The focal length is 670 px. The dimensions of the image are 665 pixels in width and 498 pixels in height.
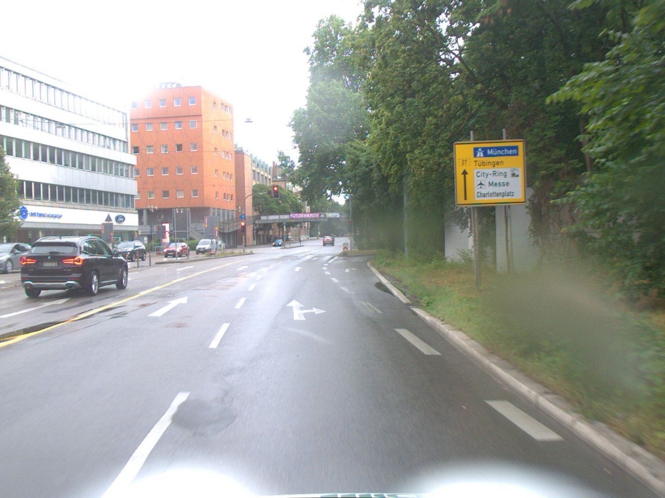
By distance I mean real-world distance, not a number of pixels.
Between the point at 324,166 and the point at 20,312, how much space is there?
6533 centimetres

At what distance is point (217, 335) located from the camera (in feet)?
36.0

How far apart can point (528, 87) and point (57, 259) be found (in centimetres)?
1356

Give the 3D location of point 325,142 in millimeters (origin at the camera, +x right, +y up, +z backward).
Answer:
(-807, 11211, -73880)

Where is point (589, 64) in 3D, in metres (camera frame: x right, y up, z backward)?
(3.15, 2.16, -8.18)

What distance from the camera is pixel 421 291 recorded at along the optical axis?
19763 millimetres

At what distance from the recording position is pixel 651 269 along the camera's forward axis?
11.7 meters

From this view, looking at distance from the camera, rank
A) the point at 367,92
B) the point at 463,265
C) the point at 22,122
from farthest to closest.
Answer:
the point at 22,122, the point at 463,265, the point at 367,92

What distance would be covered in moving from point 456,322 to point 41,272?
36.8ft

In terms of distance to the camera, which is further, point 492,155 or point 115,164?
point 115,164

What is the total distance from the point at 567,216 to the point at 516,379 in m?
11.6

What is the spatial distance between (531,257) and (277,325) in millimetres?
12381

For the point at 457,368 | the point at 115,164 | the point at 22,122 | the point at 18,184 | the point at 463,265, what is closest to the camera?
the point at 457,368

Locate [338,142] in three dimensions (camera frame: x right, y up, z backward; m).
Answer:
(0.72, 11.44, -75.66)

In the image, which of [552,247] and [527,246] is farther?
[527,246]

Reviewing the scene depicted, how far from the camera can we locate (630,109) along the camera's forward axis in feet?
26.8

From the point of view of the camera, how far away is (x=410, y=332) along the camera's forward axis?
1213cm

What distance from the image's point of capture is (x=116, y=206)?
7758 centimetres

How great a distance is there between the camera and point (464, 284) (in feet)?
60.0

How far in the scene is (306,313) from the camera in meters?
14.8

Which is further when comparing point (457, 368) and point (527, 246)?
point (527, 246)

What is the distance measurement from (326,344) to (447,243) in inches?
929

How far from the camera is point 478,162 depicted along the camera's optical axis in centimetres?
1620
